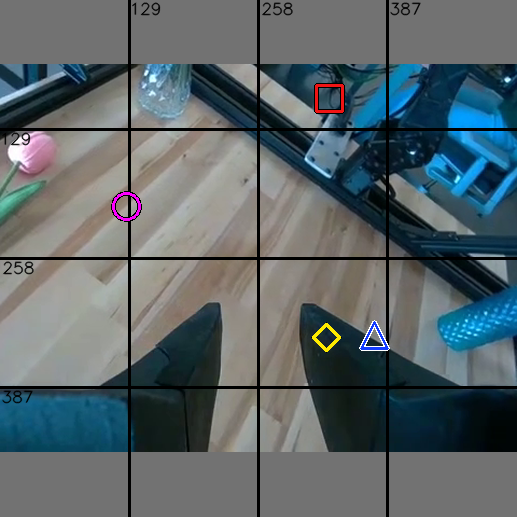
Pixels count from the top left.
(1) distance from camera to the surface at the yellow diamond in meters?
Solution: 0.083
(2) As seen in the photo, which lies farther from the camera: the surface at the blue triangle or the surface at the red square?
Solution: surface at the red square
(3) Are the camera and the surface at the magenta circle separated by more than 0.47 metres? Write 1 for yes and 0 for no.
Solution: 0
